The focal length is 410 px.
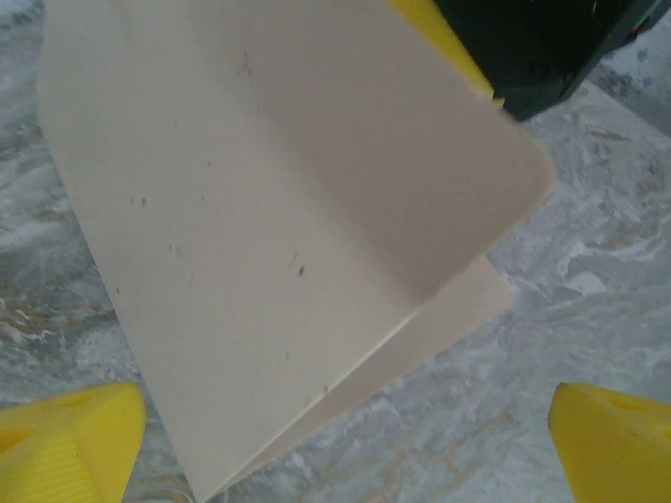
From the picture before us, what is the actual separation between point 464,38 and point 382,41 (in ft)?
0.090

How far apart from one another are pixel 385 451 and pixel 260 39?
23.1cm

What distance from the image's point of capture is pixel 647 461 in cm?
6.4

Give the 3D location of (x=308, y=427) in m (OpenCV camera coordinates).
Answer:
(-0.019, 0.103, 0.242)

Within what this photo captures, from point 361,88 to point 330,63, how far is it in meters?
0.012

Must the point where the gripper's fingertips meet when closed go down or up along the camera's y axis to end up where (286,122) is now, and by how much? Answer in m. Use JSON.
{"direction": "up", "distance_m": 0.071}

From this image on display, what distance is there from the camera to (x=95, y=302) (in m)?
0.267

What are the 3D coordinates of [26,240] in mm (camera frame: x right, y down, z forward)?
(-216, -8, 280)

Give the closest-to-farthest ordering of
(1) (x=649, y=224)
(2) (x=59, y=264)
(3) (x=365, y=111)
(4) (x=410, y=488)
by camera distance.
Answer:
1. (3) (x=365, y=111)
2. (4) (x=410, y=488)
3. (2) (x=59, y=264)
4. (1) (x=649, y=224)

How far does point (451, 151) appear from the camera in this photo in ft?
0.293

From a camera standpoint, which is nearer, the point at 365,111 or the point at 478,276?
the point at 365,111

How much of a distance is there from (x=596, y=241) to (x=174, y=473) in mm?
360

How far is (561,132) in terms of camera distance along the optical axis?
0.408m

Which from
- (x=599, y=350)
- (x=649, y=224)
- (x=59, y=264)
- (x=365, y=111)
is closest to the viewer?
(x=365, y=111)

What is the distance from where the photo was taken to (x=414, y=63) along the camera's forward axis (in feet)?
0.307

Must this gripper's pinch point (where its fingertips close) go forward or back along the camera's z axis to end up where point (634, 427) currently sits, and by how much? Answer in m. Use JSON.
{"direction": "back", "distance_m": 0.025}

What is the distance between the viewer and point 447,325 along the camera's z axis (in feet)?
0.951

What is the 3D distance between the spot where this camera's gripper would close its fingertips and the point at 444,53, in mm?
93

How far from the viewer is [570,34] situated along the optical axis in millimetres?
100

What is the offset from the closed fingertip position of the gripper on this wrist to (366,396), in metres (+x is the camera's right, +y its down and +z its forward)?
(0.015, 0.056, 0.165)

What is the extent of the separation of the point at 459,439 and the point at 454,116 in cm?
23.1

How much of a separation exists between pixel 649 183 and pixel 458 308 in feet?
0.839

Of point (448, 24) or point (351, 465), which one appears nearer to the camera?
point (448, 24)

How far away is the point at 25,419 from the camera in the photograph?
7.2cm

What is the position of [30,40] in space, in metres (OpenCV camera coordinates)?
(-0.279, -0.191, 0.367)

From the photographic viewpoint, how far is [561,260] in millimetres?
334

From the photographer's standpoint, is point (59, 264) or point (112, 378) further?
point (59, 264)
